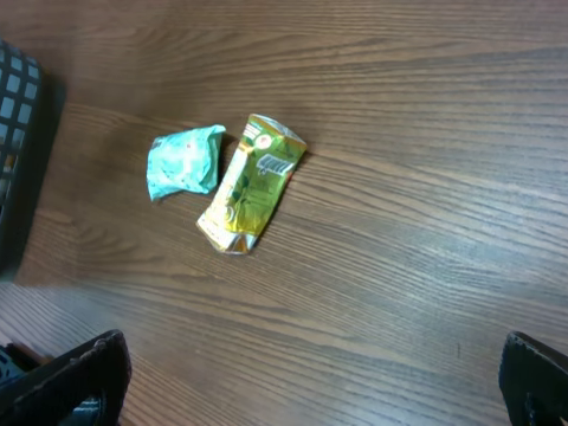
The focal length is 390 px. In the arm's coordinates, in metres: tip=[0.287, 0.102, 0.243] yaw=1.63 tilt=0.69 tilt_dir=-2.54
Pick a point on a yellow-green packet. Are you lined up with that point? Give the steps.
Yellow-green packet: pixel (233, 220)
Where the gripper would land if lowered vertically: (433, 293)
Offset right in the image ≈ -0.175 m
Offset up in the image ≈ 0.065 m
Image right, in the arm's axes = (cos(yaw), sin(yaw)) = (cos(1.63), sin(1.63)) = (-0.059, 0.998)
Image up, in the arm's axes = (-sin(yaw), cos(yaw)) = (-0.998, -0.059)
Move = offset right × image right + offset up × image up = -0.175 × (-0.059, 0.998) + 0.065 × (-0.998, -0.059) = (-0.055, -0.178) m
Target = tip + move = (0.287, 0.102) + (-0.055, -0.178) = (0.232, -0.076) m
Distance to move = √((-0.055)² + (-0.178)²) = 0.186 m
Lined up (within 0.02 m)? 0.186 ≥ 0.02, so no
